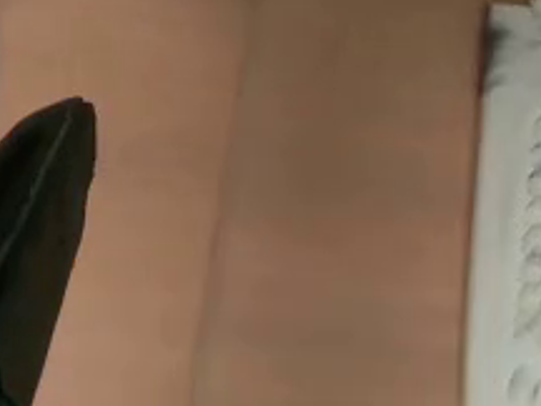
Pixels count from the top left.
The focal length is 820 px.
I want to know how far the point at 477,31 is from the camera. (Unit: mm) 279 mm
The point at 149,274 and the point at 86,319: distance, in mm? 25 mm
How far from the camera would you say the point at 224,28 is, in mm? 288 mm
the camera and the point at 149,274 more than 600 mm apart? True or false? false
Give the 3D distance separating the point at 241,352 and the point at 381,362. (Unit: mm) 46 mm
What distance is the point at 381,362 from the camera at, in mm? 270 mm
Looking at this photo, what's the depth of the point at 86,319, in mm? 281 mm
